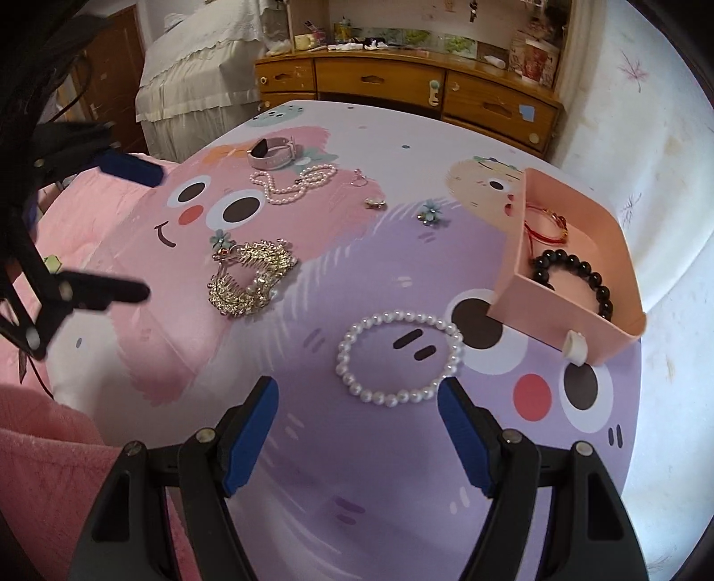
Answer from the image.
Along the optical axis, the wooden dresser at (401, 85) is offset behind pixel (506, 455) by 57.9 cm.
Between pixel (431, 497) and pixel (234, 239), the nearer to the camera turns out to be pixel (431, 497).
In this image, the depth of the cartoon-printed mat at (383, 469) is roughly 13.5 cm.
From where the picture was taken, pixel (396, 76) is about 62.5 cm away.
